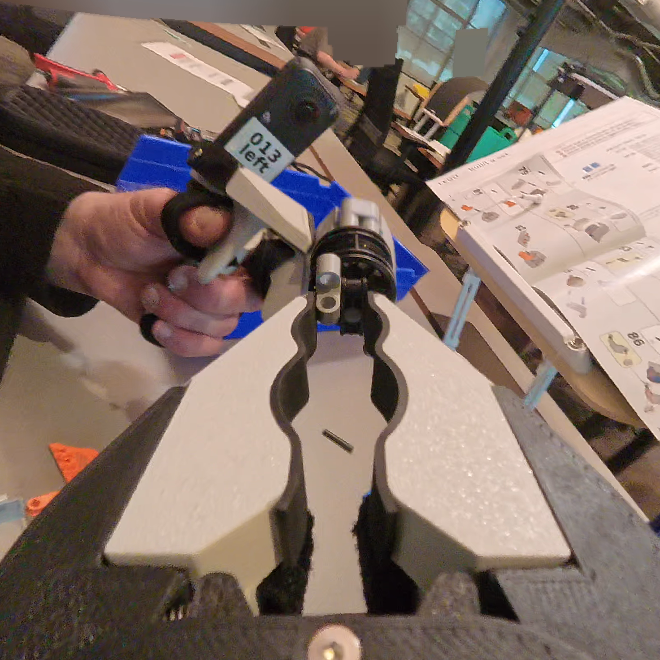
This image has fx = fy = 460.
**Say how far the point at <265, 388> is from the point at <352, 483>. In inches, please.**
~12.3 inches

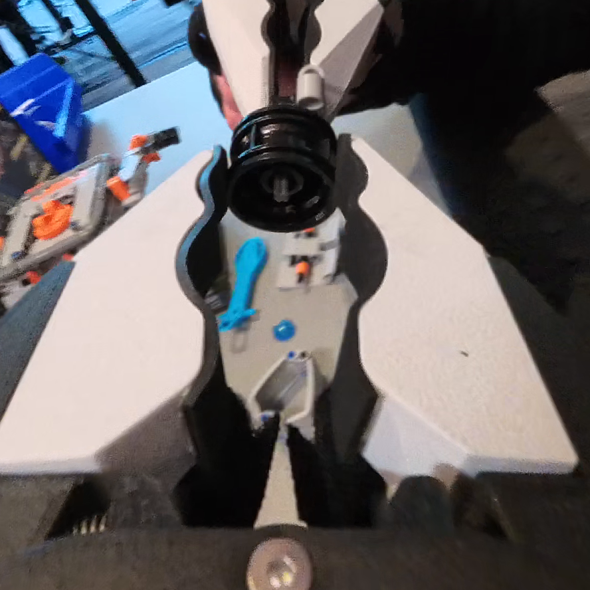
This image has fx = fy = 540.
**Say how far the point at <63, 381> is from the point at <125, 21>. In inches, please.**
~172.6 inches

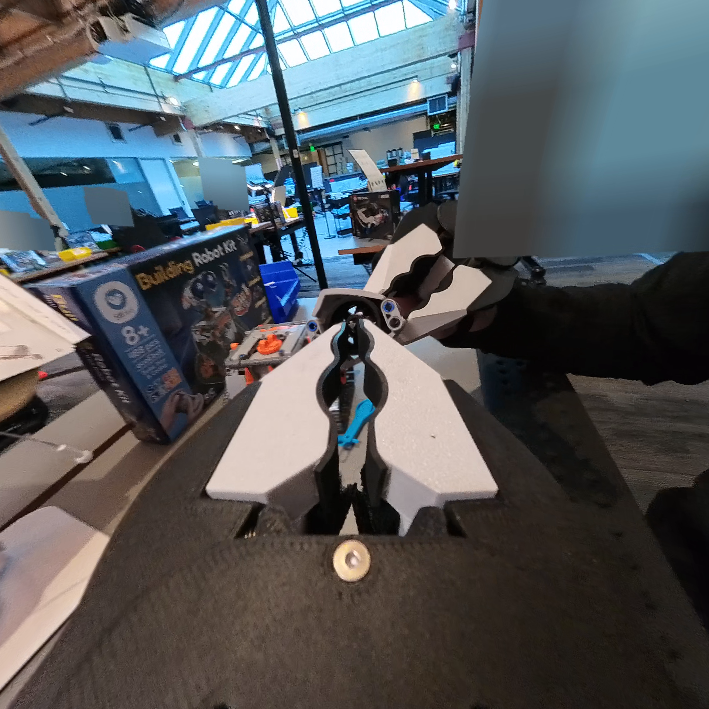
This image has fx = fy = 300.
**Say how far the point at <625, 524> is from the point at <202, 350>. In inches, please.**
~19.7 inches

